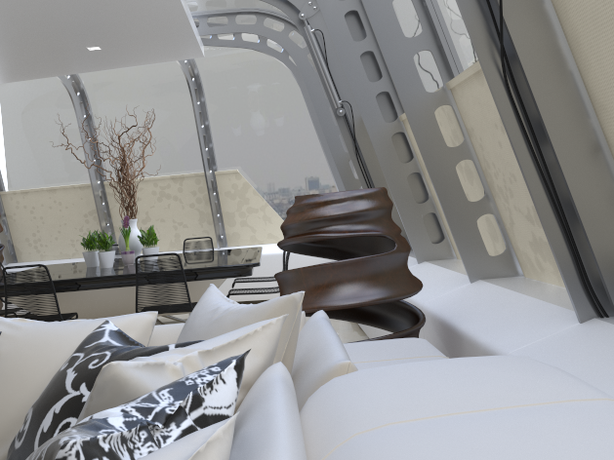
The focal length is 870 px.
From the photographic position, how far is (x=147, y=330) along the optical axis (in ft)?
8.28

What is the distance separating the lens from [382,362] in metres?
2.69

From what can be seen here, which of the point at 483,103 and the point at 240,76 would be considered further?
the point at 240,76

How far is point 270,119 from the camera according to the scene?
10777mm

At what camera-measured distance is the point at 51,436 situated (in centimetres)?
193

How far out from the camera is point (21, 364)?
232cm

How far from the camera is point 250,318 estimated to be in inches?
83.5

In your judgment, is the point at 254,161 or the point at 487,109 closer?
the point at 487,109

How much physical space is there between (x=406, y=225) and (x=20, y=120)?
7162mm

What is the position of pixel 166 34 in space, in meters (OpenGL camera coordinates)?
(-1.32, 1.84, -8.09)

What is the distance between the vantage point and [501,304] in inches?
144

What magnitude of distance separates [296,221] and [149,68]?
7589 mm

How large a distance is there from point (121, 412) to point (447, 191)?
3321mm

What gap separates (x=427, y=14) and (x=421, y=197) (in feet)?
6.15

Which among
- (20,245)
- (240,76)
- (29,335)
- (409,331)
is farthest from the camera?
(20,245)

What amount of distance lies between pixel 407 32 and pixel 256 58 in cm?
559

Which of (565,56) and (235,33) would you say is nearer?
(565,56)

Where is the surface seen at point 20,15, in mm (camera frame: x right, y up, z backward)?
(-2294, 1727, -6849)

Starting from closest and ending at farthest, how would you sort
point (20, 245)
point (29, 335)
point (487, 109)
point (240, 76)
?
point (29, 335) → point (487, 109) → point (240, 76) → point (20, 245)

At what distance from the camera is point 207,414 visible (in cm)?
137

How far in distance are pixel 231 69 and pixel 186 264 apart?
3.85 m

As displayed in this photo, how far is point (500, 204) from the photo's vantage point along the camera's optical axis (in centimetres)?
428

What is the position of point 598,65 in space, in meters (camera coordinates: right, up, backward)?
(0.86, 0.49, -2.59)
